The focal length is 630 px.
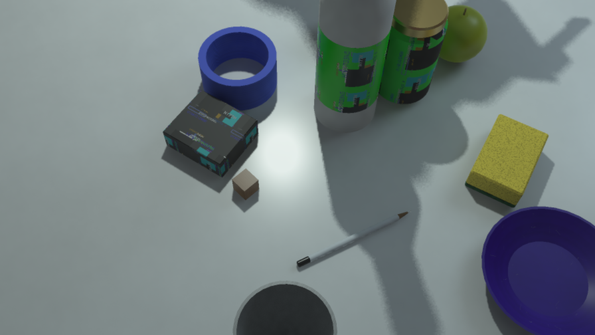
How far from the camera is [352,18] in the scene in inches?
23.55

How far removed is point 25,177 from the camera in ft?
2.369

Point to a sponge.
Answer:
[507,161]

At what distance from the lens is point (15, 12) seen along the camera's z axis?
0.857 m

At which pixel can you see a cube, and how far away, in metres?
(246, 184), 0.695 metres

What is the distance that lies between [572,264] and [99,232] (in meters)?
0.512

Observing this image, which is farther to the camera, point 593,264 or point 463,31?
point 463,31

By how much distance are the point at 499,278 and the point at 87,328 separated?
1.392 ft

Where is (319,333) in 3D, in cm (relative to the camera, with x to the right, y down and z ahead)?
(2.0, 15.1, 57.2)

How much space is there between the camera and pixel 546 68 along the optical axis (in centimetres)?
81.4

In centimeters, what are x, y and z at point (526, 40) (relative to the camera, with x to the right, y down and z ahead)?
(30.7, -17.0, 83.9)

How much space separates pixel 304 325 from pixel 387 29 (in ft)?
0.992

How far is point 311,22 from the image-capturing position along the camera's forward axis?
2.798 feet

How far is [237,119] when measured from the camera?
2.397 feet

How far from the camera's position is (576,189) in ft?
2.364

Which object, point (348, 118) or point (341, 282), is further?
point (348, 118)

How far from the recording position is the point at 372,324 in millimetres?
636

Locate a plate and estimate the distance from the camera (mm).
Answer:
[543, 270], 664 mm

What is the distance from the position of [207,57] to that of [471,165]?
1.126ft

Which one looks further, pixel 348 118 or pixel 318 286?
pixel 348 118

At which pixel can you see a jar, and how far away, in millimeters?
[413, 49], 690 millimeters
